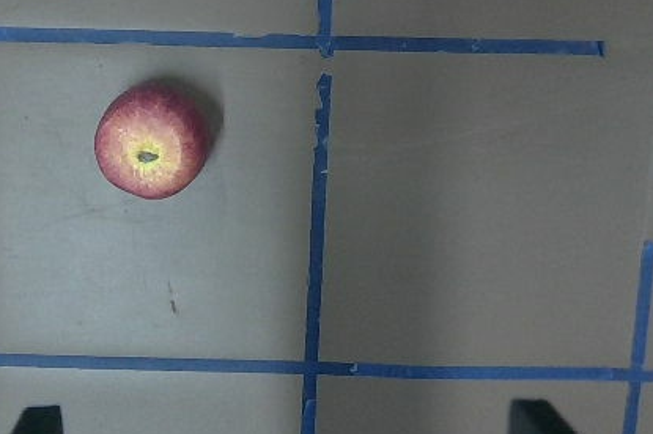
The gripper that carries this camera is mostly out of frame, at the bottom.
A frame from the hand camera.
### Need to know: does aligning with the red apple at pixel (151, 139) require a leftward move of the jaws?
yes

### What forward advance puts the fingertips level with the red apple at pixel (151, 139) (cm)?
about 29.8cm

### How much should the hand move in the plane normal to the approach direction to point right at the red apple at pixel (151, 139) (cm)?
6.0cm to the left, 3.5cm up

